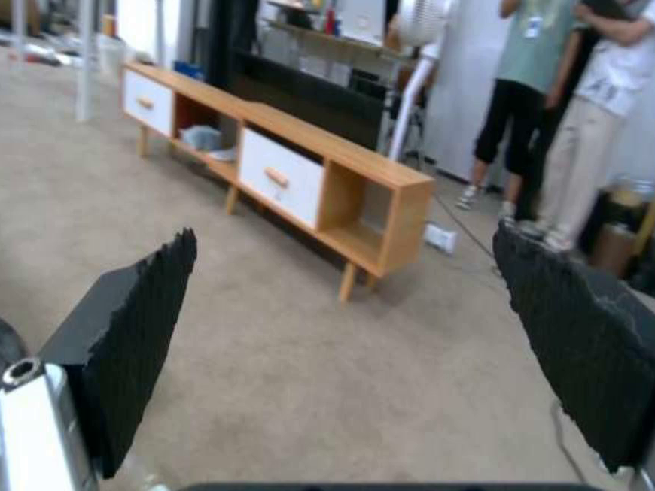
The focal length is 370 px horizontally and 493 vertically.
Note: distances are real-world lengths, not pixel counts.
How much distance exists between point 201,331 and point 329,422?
42.2 centimetres

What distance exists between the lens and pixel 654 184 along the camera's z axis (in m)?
2.85

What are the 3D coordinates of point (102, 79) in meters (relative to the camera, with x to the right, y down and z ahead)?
(-2.147, -1.190, 3.408)

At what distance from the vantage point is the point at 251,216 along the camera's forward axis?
1790mm

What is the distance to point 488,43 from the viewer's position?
3511mm

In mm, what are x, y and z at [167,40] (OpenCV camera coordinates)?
(-1551, -1496, 3491)

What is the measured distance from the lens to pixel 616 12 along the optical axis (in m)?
2.23

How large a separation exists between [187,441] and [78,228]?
885 millimetres

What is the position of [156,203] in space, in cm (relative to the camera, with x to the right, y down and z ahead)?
(-77.0, -14.4, 162.9)

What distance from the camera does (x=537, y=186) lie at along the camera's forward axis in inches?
115.62

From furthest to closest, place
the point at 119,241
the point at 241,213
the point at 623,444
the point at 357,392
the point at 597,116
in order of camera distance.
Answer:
the point at 597,116, the point at 241,213, the point at 119,241, the point at 357,392, the point at 623,444

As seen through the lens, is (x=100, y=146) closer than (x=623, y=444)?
No

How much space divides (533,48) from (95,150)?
9.488 feet

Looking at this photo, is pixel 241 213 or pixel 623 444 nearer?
pixel 623 444

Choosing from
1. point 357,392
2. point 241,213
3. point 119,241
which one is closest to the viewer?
point 357,392

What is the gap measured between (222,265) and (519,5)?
8.587 ft

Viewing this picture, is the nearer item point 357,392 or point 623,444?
point 623,444

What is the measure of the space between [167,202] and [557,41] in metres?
2.67

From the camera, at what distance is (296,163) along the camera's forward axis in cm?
143.2

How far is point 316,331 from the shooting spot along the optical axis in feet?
3.92

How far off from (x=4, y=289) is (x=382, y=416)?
106.3cm

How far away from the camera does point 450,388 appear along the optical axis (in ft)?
3.72

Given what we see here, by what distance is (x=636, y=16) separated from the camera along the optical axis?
2152 millimetres
